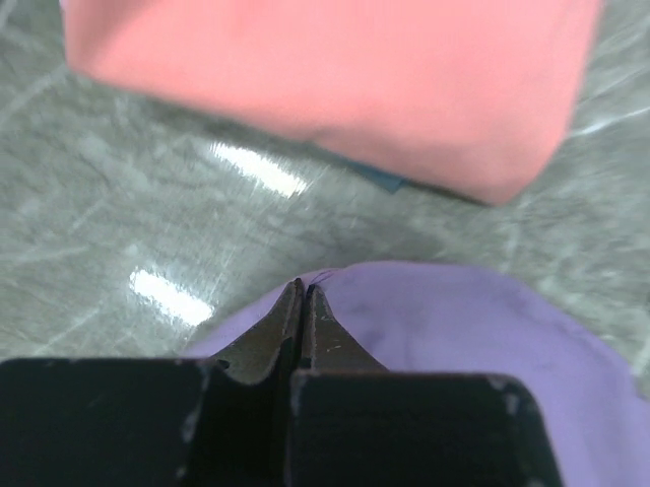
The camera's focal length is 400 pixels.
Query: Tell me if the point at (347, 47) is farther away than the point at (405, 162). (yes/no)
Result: No.
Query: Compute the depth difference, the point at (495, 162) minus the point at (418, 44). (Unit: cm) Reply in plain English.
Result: From the camera, the point at (495, 162) is more distant than the point at (418, 44) by 3.4 cm.
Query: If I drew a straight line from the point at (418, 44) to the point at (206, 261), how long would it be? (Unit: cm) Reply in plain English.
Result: Measured point to point, the point at (418, 44) and the point at (206, 261) are 17.1 cm apart.
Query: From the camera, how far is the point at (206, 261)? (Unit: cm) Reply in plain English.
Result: The distance from the camera to the point at (206, 261) is 25.2 cm.
